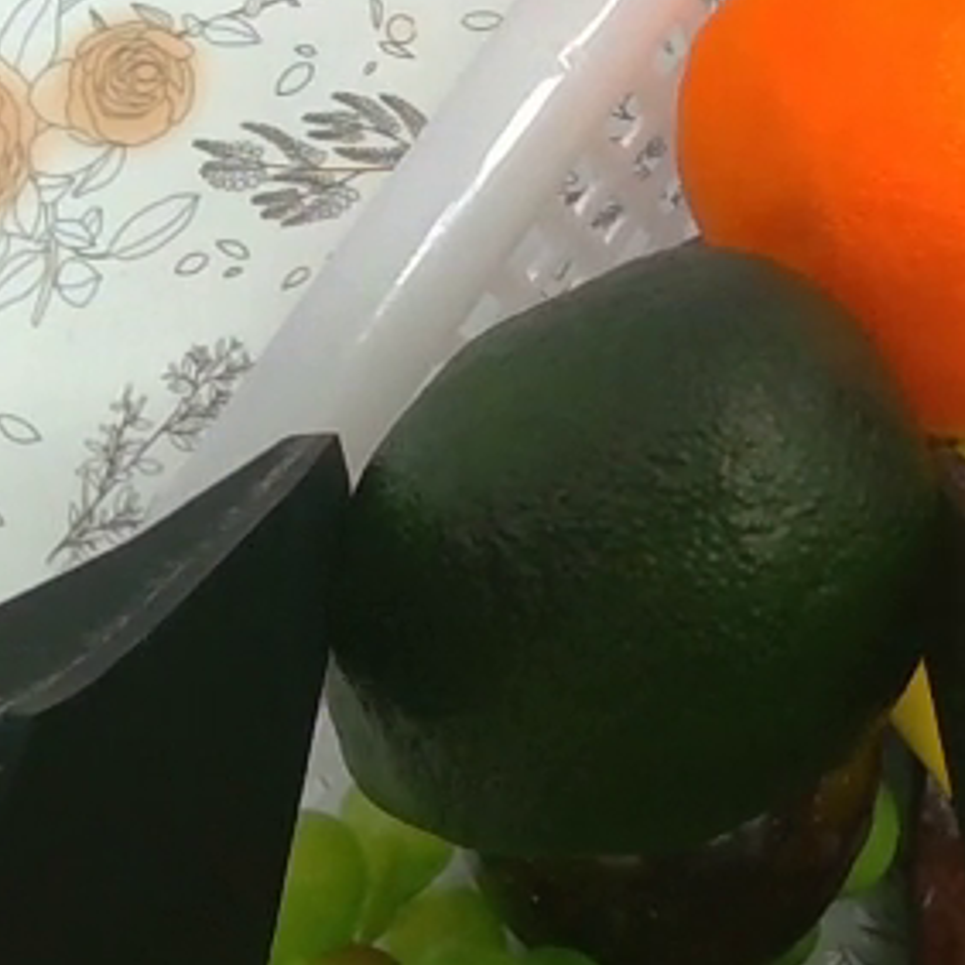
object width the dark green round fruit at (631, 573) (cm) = 6.6
